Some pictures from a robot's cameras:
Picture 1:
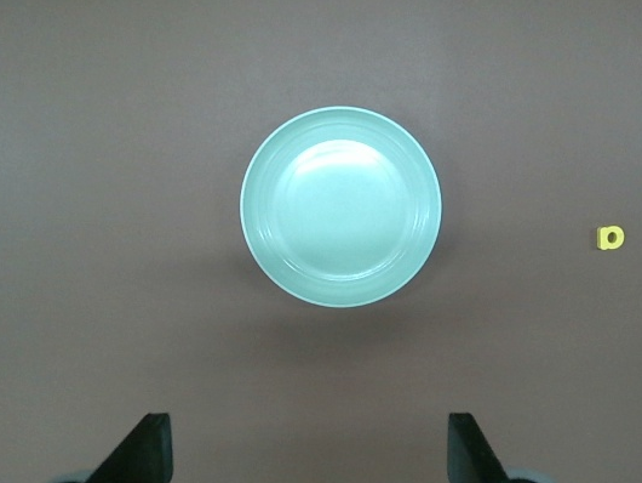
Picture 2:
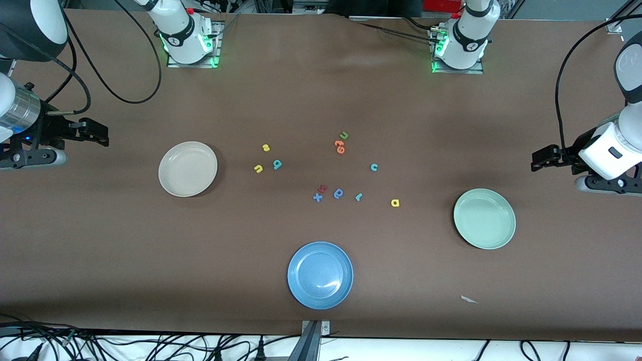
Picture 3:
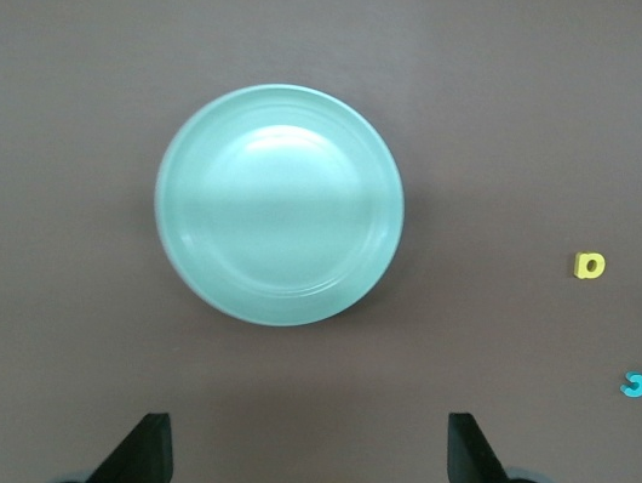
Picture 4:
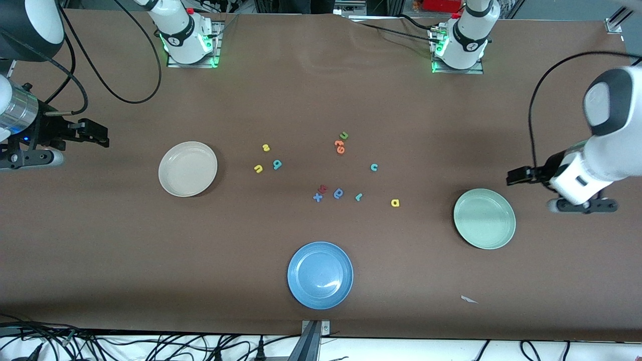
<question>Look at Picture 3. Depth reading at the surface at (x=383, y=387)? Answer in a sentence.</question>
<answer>The surface at (x=383, y=387) has a depth from the camera of 44.7 cm.</answer>
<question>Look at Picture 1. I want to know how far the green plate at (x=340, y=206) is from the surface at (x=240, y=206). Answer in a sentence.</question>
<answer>Going straight from the green plate at (x=340, y=206) to the surface at (x=240, y=206) covers 10.3 cm.</answer>
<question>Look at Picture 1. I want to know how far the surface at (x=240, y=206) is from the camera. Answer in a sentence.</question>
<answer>In camera coordinates, the surface at (x=240, y=206) has a depth of 49.3 cm.</answer>
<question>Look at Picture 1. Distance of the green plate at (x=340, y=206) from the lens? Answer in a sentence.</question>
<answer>The range from the camera to the green plate at (x=340, y=206) is 48.2 cm.</answer>
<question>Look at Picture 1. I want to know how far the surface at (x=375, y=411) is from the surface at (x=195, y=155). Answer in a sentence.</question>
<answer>The actual distance between the surface at (x=375, y=411) and the surface at (x=195, y=155) is close to 33.6 cm.</answer>
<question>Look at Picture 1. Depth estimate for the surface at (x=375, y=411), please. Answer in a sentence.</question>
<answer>The depth of the surface at (x=375, y=411) is 51.8 cm.</answer>
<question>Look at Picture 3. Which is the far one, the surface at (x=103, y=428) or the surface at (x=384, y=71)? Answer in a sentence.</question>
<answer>When the surface at (x=103, y=428) and the surface at (x=384, y=71) are compared by camera distance, the farther is the surface at (x=103, y=428).</answer>
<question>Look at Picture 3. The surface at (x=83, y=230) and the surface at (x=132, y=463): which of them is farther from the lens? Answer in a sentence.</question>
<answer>Out of the surface at (x=83, y=230) and the surface at (x=132, y=463), the one further from the camera is the surface at (x=83, y=230).</answer>
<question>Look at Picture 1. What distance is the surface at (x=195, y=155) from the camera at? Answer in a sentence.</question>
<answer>Measured from the camera, the surface at (x=195, y=155) is 48.6 cm away.</answer>
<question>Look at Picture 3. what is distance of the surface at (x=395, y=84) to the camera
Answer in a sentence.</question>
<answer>Looking through the camera, the surface at (x=395, y=84) is about 38.8 cm away.</answer>
